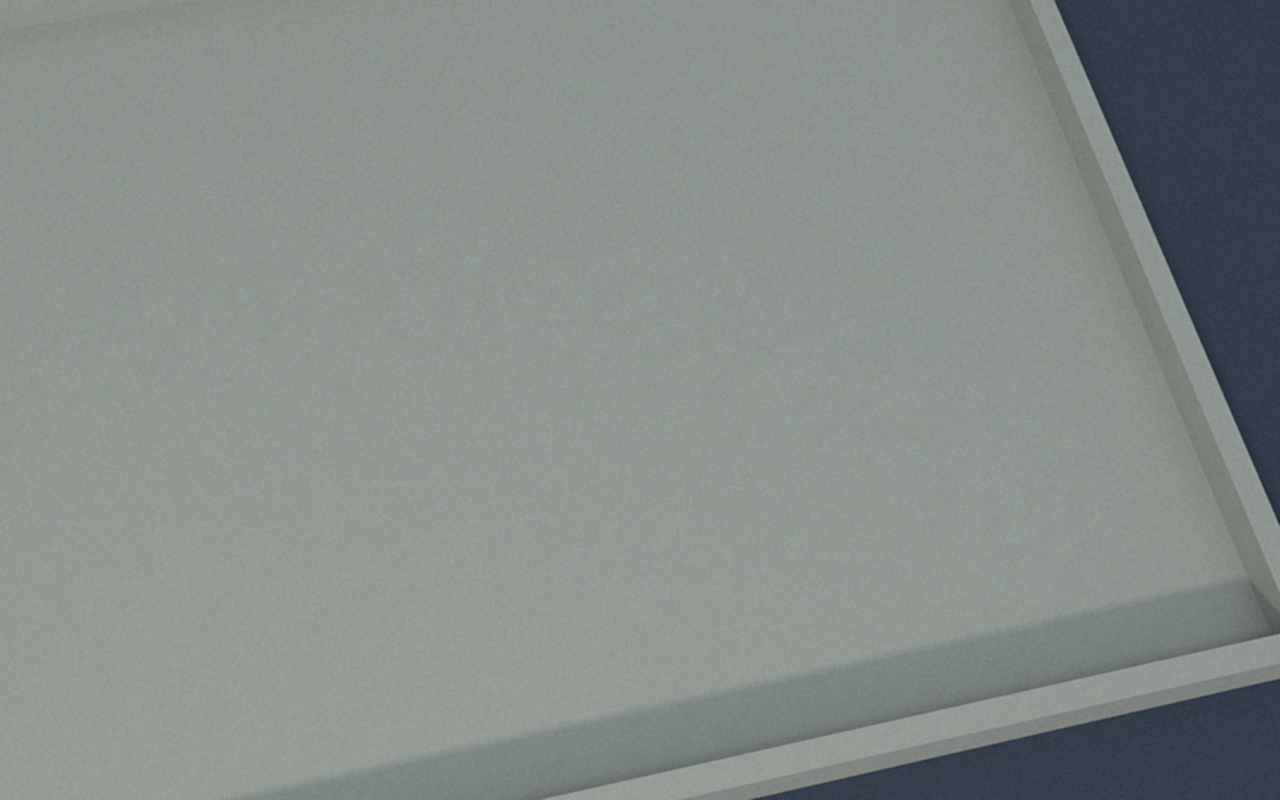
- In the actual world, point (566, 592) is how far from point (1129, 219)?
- Roughly 0.129 m.
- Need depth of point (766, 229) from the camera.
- Its depth is about 0.332 m.
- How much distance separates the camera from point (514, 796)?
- Approximately 0.281 m.
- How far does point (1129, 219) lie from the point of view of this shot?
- Roughly 0.327 m.
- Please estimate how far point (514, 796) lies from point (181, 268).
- I get 0.118 m.
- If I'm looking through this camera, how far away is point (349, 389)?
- Estimated at 0.313 m.
